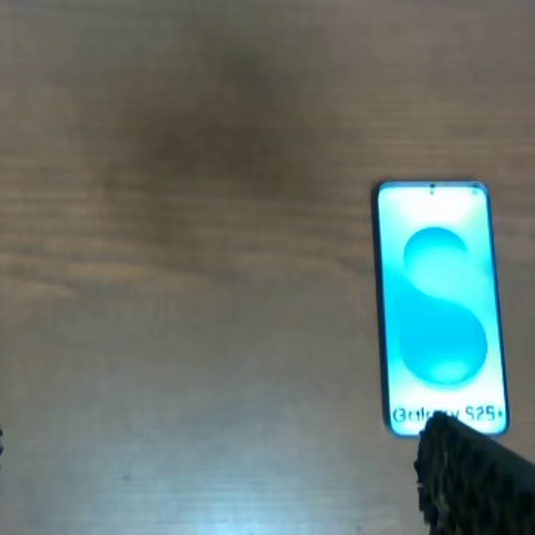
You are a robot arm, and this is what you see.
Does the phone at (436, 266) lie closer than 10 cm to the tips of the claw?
Nope

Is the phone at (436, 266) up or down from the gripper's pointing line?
Down

